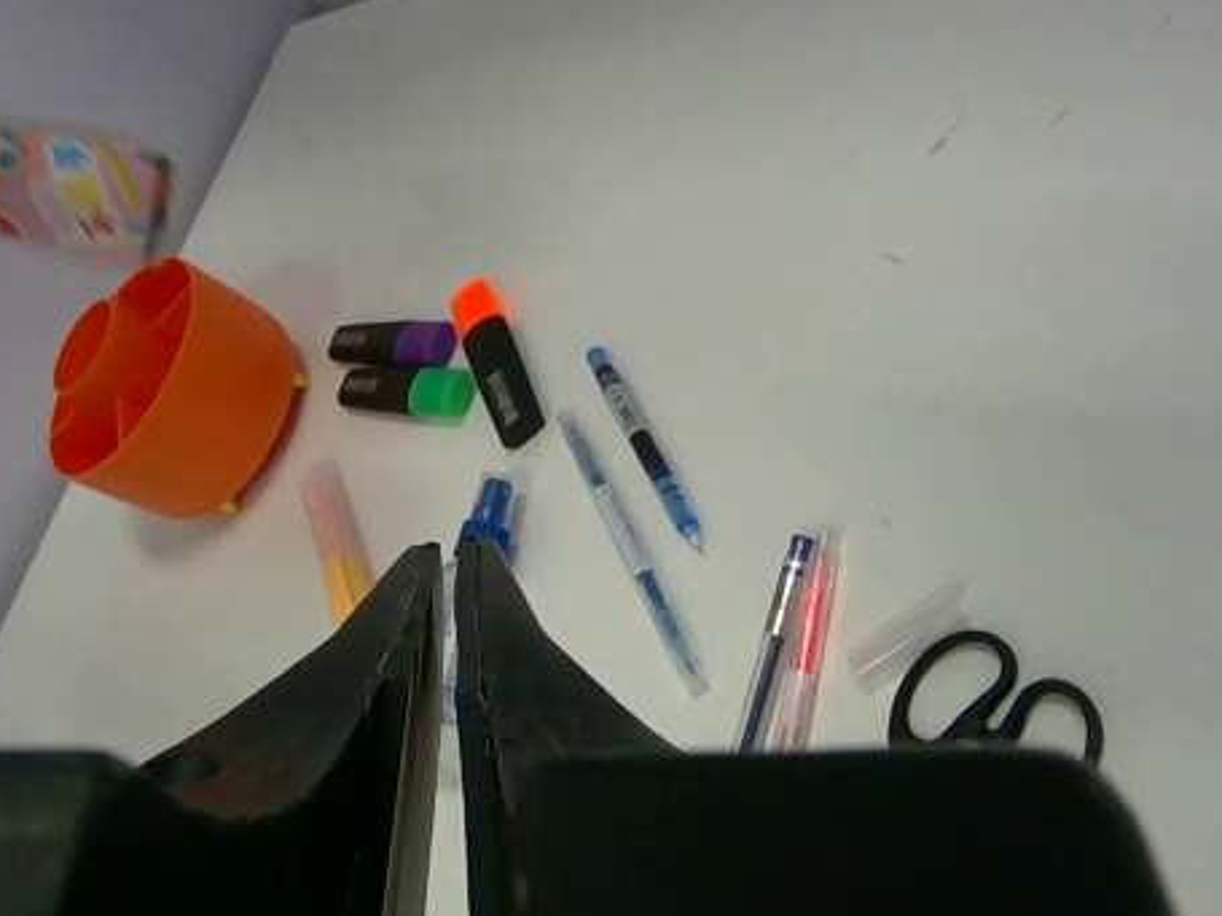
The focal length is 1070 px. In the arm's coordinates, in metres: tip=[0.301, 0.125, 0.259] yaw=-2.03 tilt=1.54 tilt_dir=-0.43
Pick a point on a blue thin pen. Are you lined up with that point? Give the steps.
Blue thin pen: pixel (619, 522)
Spot straight below the gripper: (1023, 885)
Gap right in the picture: about -0.114 m
Gap up in the picture: about 0.160 m
Picture right, in the arm's axes = (cos(yaw), sin(yaw)) = (cos(-2.03), sin(-2.03)) = (-0.443, -0.896)
Picture up, in the arm's axes = (-sin(yaw), cos(yaw)) = (0.896, -0.443)
Move = gap right * picture right + gap up * picture up = -0.114 * (-0.443, -0.896) + 0.160 * (0.896, -0.443) = (0.194, 0.031) m
Goal = tip + move = (0.301, 0.125) + (0.194, 0.031) = (0.495, 0.156) m
Distance to move = sqrt(0.194^2 + 0.031^2) = 0.196 m
Lined up (within 0.02 m)? 0.196 >= 0.02, so no
